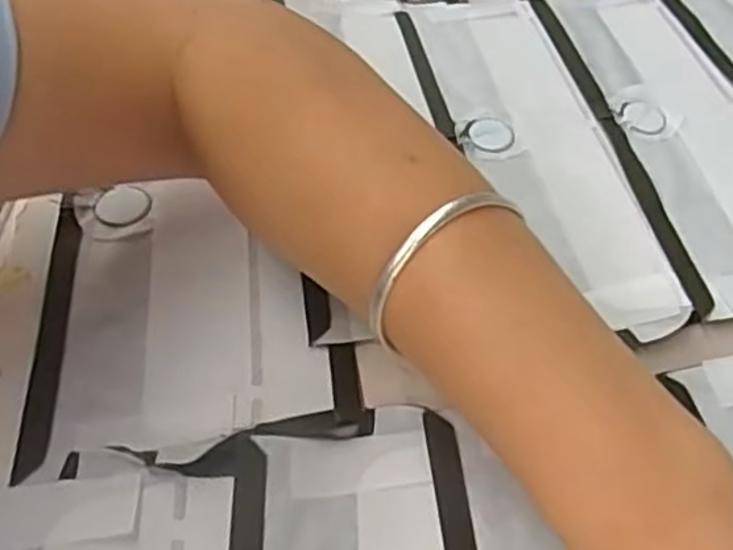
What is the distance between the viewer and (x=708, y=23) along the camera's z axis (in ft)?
1.30

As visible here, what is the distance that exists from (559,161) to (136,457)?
20.9cm

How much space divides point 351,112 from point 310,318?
8.1cm

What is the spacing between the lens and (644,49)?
0.39 metres

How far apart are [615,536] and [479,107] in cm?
22.7

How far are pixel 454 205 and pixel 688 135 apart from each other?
178 mm

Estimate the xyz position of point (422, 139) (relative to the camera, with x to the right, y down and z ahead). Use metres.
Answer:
(0.019, -0.045, 0.250)

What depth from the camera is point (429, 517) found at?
25.5 cm

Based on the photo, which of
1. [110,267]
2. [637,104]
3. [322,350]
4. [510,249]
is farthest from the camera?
[637,104]

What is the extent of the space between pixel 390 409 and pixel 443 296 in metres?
0.06

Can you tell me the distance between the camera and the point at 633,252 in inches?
12.00

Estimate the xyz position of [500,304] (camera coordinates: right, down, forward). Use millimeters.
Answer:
(39, 8, 224)

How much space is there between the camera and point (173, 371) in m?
0.29

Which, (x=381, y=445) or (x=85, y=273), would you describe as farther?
(x=85, y=273)

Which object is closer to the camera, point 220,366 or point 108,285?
point 220,366

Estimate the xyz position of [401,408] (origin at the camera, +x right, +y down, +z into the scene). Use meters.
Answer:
(0.013, 0.045, 0.274)

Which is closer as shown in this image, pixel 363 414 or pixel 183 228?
pixel 363 414

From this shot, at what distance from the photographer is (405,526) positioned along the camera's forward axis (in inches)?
10.06

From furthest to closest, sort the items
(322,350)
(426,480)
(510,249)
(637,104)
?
(637,104) → (322,350) → (426,480) → (510,249)

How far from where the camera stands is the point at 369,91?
264mm

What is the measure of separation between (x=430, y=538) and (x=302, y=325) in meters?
0.09

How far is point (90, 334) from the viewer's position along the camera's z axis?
0.989 ft

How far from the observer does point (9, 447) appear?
278 mm
